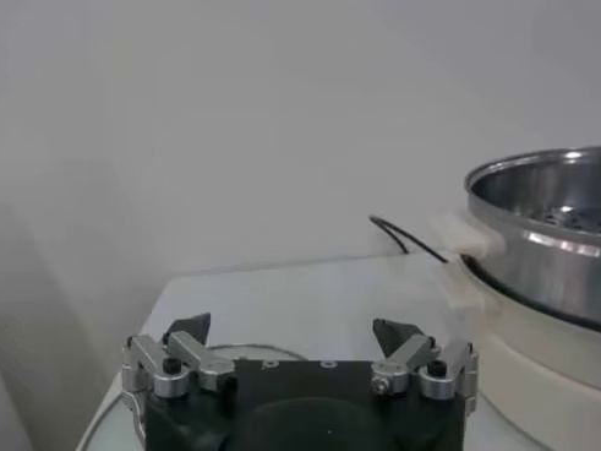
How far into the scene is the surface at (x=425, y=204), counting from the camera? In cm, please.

73.9 centimetres.

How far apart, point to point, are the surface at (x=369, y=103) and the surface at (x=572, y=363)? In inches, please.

18.3 inches.

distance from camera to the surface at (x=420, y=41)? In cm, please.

63.3 centimetres.

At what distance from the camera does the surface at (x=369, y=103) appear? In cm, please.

66.7 centimetres.

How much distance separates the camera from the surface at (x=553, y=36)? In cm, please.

63.9 centimetres.

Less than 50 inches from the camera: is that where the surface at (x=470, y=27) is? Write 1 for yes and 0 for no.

1

